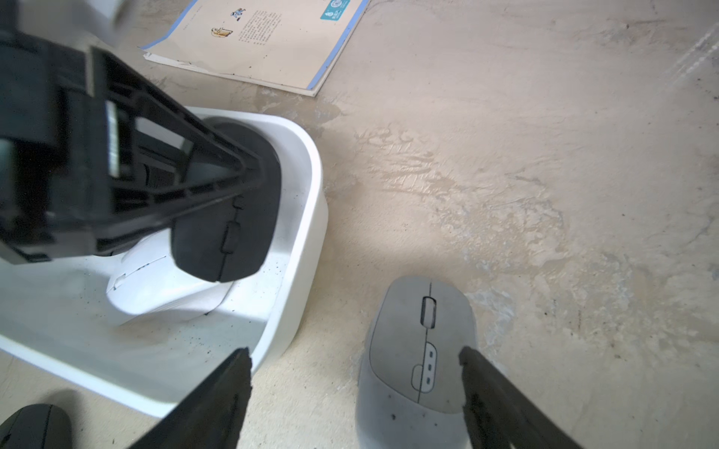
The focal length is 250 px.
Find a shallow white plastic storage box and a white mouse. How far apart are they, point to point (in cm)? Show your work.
Shallow white plastic storage box: at (255, 317), depth ≈ 19.2 cm
White mouse: at (148, 286), depth ≈ 18.2 cm
Offset in the image plane ≈ 7.7 cm
Depth offset = 19.2 − 18.2 = 1.0 cm
Straight-line distance = √(offset in the image plane² + depth offset²) = √(7.7² + 1.0²) = 7.8 cm
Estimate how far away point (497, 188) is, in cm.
20.2
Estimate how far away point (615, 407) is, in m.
0.14
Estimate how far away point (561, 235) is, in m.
0.18
